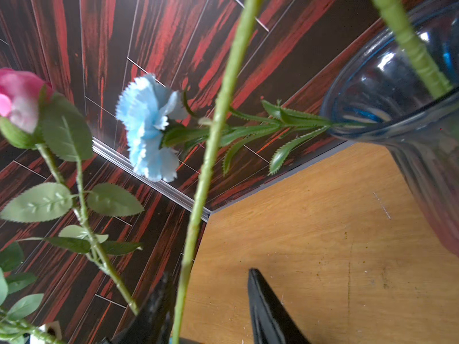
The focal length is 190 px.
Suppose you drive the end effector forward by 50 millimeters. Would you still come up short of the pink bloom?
Yes.
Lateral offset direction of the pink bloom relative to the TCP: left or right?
Left.
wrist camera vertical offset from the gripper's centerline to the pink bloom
74 millimeters up.
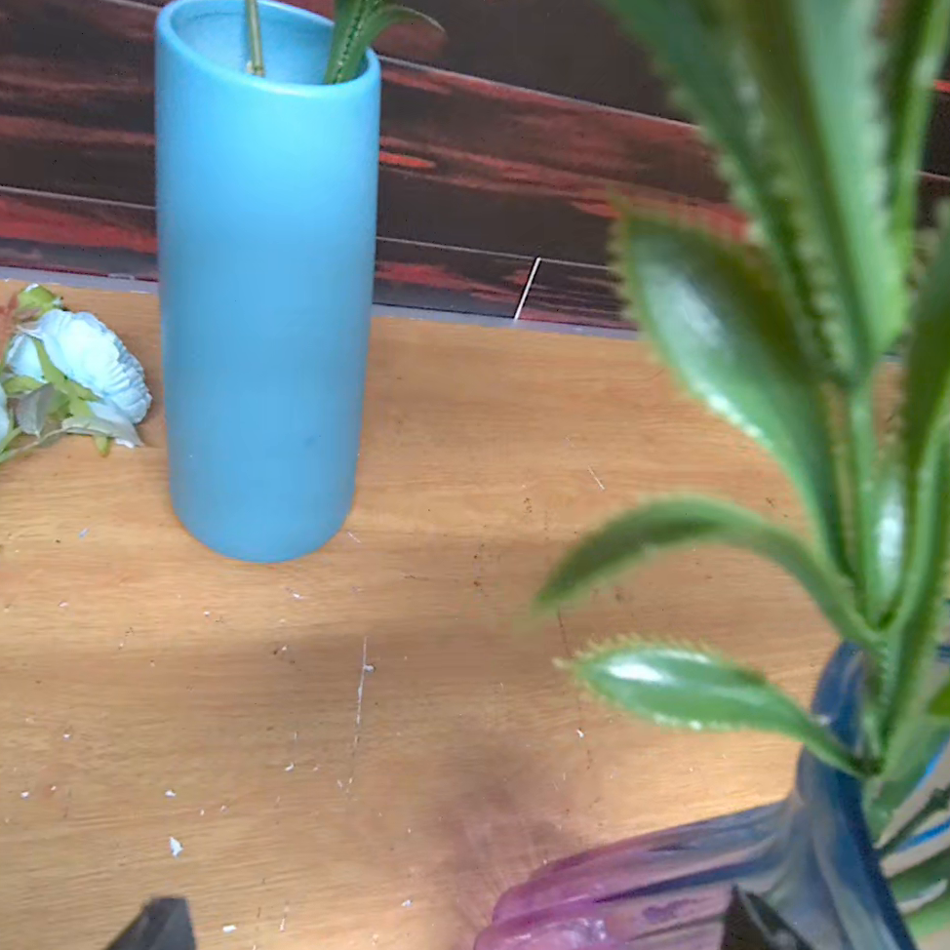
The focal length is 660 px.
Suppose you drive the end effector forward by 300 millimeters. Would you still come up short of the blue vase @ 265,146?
No.
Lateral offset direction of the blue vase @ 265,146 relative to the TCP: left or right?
Left.
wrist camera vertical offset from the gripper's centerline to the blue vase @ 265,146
102 millimeters up.
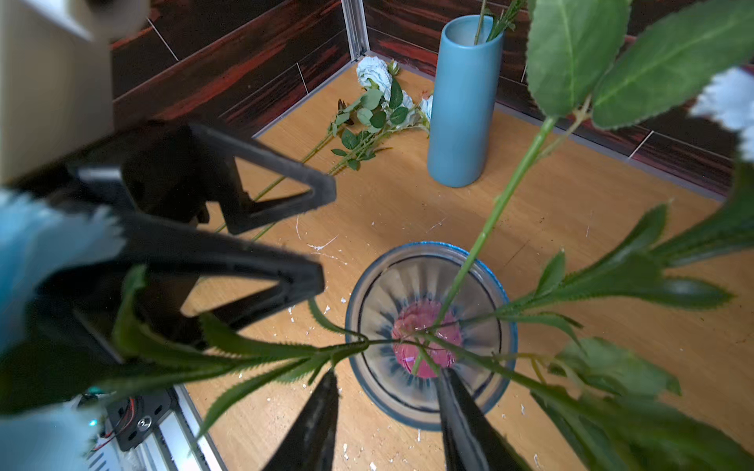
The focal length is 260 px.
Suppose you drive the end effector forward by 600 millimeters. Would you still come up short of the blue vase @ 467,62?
No.
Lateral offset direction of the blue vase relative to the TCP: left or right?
Right.
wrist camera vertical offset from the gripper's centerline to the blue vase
117 millimeters up.
